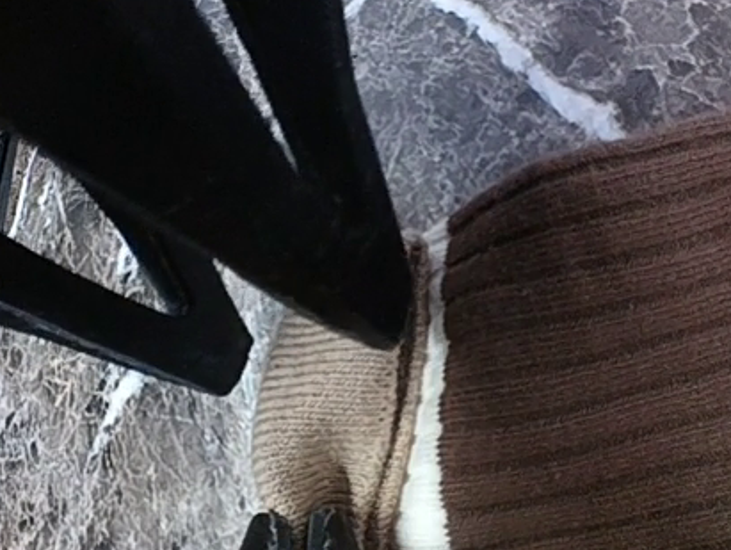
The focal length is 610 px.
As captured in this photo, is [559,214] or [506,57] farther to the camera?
[506,57]

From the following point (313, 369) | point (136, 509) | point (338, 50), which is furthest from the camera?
point (136, 509)

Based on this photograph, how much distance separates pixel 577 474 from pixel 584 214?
0.04m

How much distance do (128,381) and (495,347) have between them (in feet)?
0.32

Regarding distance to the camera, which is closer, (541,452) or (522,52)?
(541,452)

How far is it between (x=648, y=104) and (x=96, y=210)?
16.3cm

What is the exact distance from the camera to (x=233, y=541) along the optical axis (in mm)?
113

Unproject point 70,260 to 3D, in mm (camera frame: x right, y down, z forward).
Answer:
(-95, -4, 182)

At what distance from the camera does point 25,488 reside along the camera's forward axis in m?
0.15

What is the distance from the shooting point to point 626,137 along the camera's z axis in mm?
91

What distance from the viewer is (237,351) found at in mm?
108

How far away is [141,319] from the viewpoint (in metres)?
0.09

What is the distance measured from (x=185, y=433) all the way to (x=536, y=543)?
82 millimetres

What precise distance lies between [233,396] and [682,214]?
93 millimetres

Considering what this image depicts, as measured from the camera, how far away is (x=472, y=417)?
0.09 metres

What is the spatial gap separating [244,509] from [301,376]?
3.4cm

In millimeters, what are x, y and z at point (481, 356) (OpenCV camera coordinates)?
(18, 13, 93)

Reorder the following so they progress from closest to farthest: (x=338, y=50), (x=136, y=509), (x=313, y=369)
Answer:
(x=338, y=50), (x=313, y=369), (x=136, y=509)

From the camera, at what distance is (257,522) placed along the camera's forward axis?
8.9 centimetres

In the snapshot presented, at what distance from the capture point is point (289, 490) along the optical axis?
0.10 meters

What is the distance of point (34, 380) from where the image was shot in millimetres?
171

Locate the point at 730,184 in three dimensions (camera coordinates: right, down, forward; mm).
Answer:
(56, -13, 81)

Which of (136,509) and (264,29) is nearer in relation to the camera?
(264,29)
